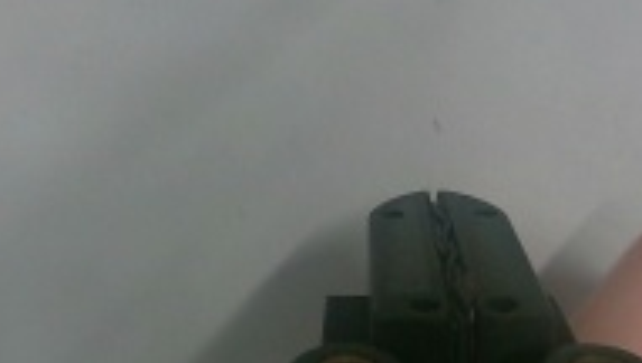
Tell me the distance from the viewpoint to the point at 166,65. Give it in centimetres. 13.1 centimetres
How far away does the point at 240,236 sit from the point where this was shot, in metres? 0.120 metres
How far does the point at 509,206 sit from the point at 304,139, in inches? 1.4 inches
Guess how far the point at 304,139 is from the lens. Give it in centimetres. 12.5 centimetres
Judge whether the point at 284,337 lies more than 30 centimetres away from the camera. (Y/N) N
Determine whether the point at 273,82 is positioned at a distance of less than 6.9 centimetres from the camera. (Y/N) N
